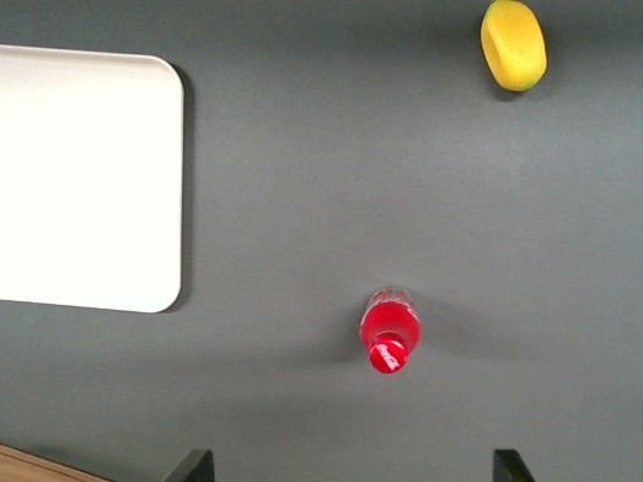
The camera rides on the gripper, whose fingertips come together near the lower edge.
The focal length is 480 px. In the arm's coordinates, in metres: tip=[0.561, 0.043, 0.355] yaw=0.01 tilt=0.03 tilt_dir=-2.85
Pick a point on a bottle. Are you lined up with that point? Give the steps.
Bottle: pixel (390, 328)
Going straight down, the gripper lands at: (375, 328)
Error right in the image: about 0.011 m
Error up in the image: about 0.000 m
Image right, in the arm's axes = (cos(yaw), sin(yaw)) = (cos(0.01), sin(0.01)) = (1.000, 0.010)
Image up, in the arm's axes = (-sin(yaw), cos(yaw)) = (-0.010, 1.000)
Move = error right * image right + error up * image up = 0.011 * (1.000, 0.010) + 0.000 * (-0.010, 1.000) = (0.011, 0.000) m
Goal = tip + move = (0.561, 0.043) + (0.011, 0.000) = (0.572, 0.043) m
Length of the move = sqrt(0.011^2 + 0.000^2) = 0.011 m
Lined up (within 0.02 m)? 0.011 < 0.02, so yes
